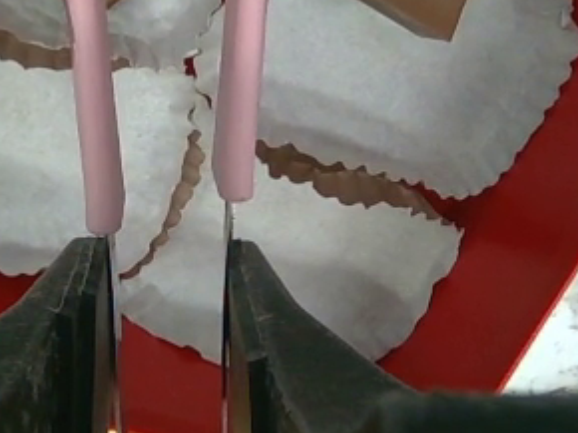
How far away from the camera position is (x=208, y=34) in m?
0.185

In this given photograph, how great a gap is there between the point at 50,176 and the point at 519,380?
16.7 cm

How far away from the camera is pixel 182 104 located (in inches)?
7.88

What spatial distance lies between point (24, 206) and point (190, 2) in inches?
2.95

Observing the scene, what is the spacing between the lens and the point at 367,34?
0.205 metres

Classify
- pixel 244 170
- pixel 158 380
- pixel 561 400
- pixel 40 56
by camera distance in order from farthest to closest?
1. pixel 158 380
2. pixel 40 56
3. pixel 244 170
4. pixel 561 400

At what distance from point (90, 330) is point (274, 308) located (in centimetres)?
2.7

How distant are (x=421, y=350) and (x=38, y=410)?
162 millimetres

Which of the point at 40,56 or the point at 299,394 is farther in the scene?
the point at 40,56

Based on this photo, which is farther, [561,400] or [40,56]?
[40,56]

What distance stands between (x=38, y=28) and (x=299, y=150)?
0.069 metres

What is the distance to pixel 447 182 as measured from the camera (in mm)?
213

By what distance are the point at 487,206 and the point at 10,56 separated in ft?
0.424

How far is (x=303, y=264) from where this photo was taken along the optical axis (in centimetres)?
23.5

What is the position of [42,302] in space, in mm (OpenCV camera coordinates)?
(-34, 12, 105)

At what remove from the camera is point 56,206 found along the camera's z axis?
8.38 inches

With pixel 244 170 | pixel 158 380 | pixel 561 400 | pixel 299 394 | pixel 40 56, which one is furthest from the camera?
pixel 158 380

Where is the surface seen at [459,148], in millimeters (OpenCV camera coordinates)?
(46, -19, 218)

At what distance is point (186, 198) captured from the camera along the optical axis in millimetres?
206

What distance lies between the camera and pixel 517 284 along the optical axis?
19.2cm

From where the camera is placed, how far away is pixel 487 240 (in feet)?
0.696

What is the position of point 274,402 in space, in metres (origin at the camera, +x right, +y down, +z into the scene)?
(-0.002, 0.017, 0.076)

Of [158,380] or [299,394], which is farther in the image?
[158,380]
